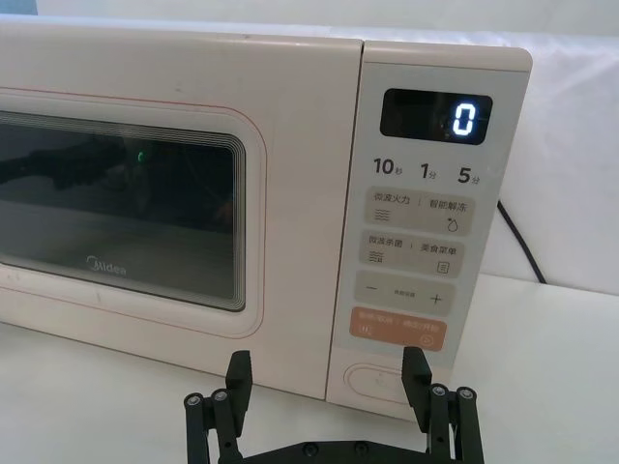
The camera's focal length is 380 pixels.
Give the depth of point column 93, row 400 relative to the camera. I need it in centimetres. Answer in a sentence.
The camera sees point column 93, row 400 at a depth of 28 centimetres.

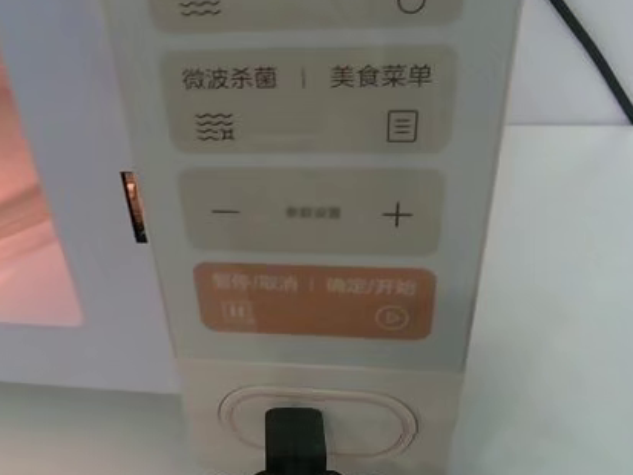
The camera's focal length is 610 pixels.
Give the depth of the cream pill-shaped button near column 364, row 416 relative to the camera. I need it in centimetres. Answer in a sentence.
The camera sees the cream pill-shaped button near column 364, row 416 at a depth of 18 centimetres.

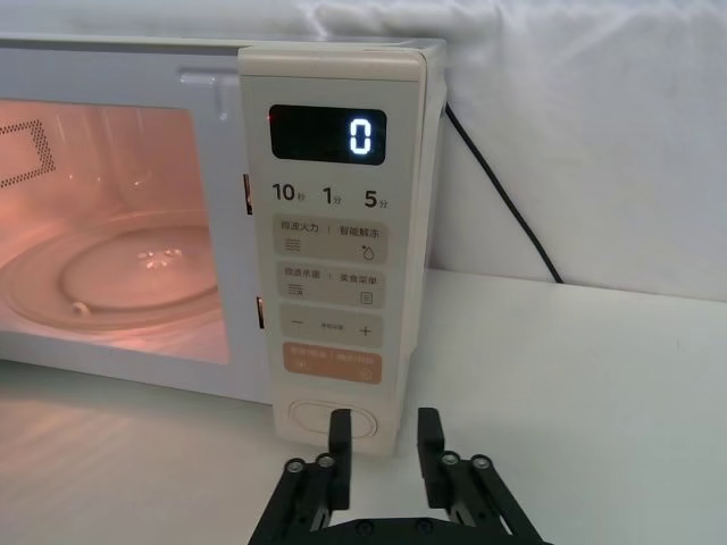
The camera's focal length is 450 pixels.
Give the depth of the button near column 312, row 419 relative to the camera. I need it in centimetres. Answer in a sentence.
The camera sees the button near column 312, row 419 at a depth of 29 centimetres.

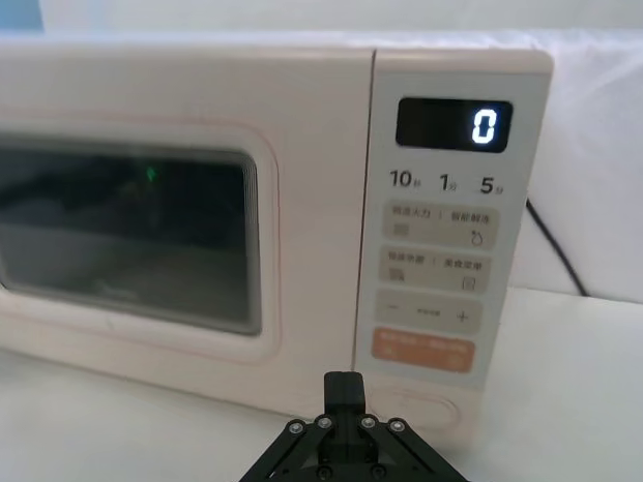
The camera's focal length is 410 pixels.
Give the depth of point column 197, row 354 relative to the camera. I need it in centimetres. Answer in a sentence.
The camera sees point column 197, row 354 at a depth of 31 centimetres.

